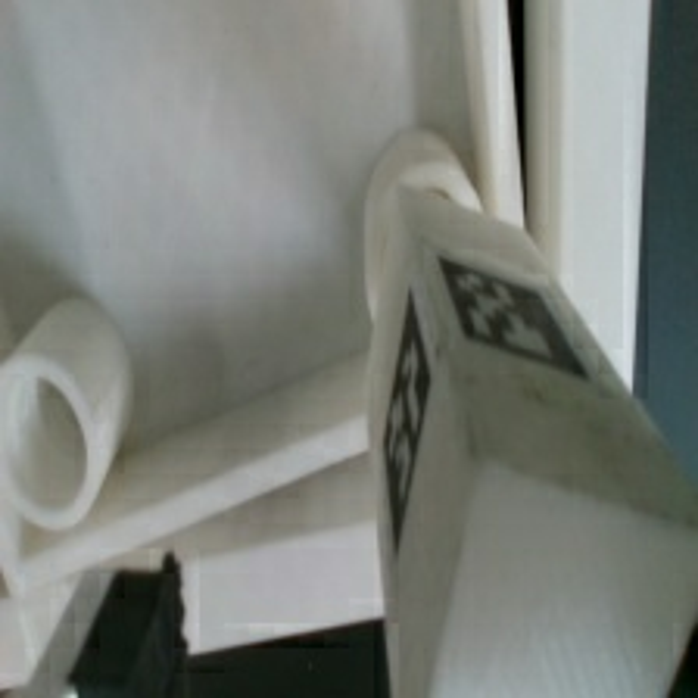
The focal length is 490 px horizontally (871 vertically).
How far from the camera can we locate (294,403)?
0.527ft

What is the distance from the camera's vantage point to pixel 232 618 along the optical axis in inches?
6.30

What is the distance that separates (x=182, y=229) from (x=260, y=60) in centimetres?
4.0

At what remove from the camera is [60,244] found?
0.159 meters

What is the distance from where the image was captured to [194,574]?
0.157 metres

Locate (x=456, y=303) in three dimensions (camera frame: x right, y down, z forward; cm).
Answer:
(1.7, -0.4, 8.2)

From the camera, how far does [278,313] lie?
0.163 metres

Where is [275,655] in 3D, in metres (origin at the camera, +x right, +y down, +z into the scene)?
(-0.031, 0.070, 0.196)

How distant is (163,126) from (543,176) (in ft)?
0.360

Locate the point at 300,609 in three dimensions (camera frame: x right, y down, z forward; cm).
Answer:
(-1.7, 4.8, 15.9)

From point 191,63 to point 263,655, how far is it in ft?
0.418

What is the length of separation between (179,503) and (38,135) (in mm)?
77

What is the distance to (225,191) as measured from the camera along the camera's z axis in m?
0.154

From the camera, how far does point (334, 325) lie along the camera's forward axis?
16.4cm

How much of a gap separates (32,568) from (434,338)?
0.148m

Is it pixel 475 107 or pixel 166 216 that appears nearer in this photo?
pixel 475 107

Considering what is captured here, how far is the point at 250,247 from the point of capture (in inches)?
6.24

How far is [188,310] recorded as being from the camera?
163 mm

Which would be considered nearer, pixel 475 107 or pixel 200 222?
pixel 475 107

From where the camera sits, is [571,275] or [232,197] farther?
[232,197]
